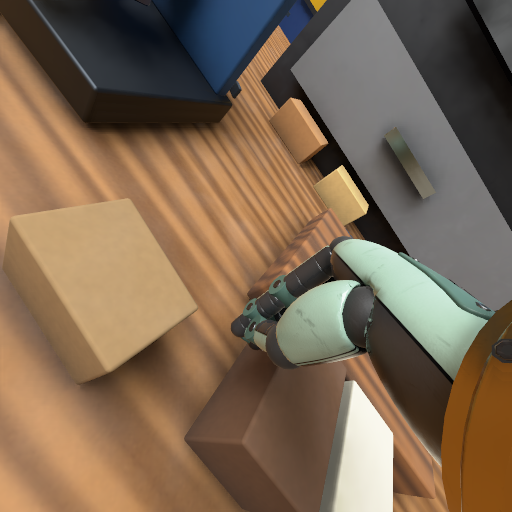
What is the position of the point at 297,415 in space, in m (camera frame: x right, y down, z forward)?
(0.024, 0.091, 0.141)

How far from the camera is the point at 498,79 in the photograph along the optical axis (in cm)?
38.7

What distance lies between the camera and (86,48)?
17.5 centimetres

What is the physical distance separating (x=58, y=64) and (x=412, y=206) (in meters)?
0.525

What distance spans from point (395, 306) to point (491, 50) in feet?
1.825

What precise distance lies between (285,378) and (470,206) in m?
0.480

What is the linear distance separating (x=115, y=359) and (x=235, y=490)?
0.371ft

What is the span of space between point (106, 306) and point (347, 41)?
1.735 ft

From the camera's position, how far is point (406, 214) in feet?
1.567

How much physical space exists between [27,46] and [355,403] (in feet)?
1.148

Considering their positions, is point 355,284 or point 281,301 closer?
point 355,284

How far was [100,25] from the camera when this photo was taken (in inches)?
7.69

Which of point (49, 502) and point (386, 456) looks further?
point (386, 456)

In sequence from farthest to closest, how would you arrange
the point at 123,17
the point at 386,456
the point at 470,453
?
the point at 123,17 > the point at 386,456 > the point at 470,453

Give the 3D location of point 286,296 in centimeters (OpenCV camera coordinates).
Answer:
(1.6, 2.1, 13.0)

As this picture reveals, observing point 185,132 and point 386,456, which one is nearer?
point 386,456

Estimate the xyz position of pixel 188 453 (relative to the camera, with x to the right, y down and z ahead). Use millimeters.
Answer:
(-39, 115, 144)

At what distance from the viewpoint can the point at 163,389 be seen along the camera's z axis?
14.9 cm

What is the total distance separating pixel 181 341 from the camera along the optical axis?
170 millimetres

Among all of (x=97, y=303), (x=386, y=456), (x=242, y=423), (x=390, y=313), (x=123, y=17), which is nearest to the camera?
(x=390, y=313)

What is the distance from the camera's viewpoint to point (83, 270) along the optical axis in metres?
0.101

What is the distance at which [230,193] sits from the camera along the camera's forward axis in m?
0.283

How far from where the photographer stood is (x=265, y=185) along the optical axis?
0.351 m
